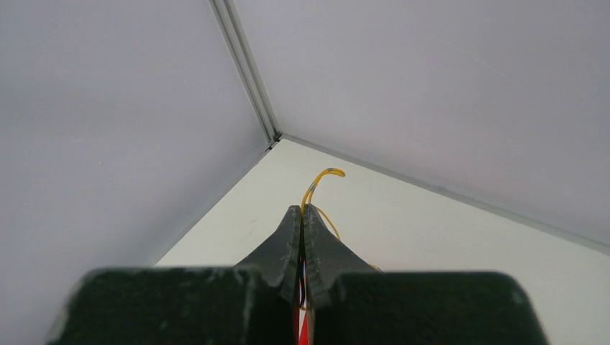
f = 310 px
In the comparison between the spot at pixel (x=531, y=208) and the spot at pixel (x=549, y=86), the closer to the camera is the spot at pixel (x=549, y=86).
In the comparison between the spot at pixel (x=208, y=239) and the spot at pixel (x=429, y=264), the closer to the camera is the spot at pixel (x=429, y=264).
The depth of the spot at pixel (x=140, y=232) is 59.2 cm.
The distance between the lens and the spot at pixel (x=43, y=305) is 49.9 cm.
